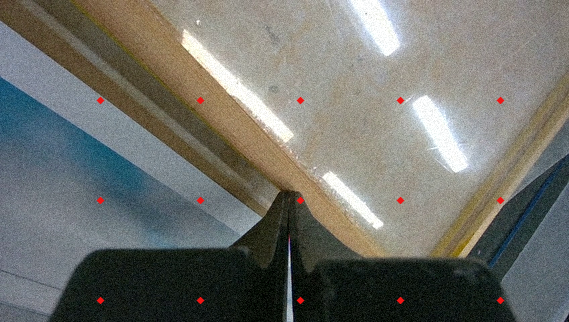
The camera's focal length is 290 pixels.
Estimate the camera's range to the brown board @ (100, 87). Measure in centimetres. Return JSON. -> {"result_cm": 11.0}
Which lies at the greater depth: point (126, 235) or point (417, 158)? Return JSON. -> {"result": "point (417, 158)"}
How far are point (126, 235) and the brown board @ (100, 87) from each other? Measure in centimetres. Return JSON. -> {"result_cm": 6.5}
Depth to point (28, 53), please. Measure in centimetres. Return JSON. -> {"result_cm": 9.8}
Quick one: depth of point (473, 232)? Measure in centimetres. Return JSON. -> {"result_cm": 29.3}
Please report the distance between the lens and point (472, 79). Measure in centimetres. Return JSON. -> {"result_cm": 23.0}
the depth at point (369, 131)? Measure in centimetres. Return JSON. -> {"result_cm": 19.1}
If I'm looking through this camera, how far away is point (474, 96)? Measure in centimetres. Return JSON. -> {"result_cm": 23.8}
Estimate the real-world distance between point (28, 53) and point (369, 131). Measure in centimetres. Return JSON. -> {"result_cm": 17.0}
